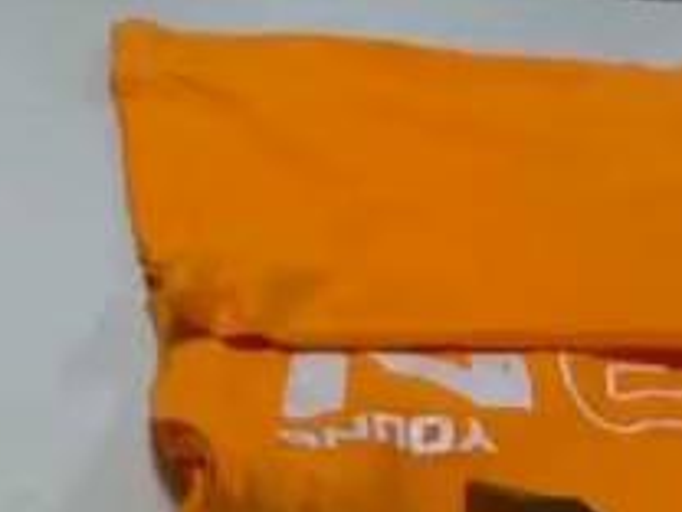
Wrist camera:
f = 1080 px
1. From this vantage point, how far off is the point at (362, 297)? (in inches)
around 12.0 in
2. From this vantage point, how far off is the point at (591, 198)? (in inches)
around 15.3 in
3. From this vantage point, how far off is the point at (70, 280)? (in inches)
around 11.7 in
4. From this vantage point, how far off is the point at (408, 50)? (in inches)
around 18.8 in
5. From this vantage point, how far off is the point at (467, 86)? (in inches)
around 18.1 in
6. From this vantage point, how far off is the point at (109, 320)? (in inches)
around 11.1 in
